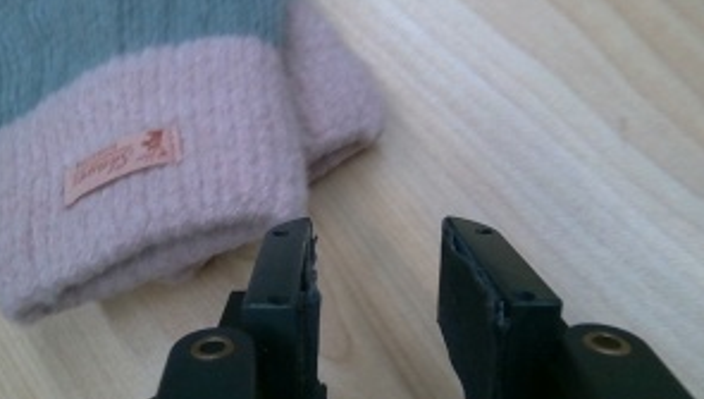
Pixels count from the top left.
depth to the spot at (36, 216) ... 12.2 centimetres
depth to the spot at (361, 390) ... 13.7 centimetres
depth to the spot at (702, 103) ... 15.4 centimetres
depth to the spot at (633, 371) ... 6.3 centimetres
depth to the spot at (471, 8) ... 16.6 centimetres
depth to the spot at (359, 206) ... 15.1 centimetres
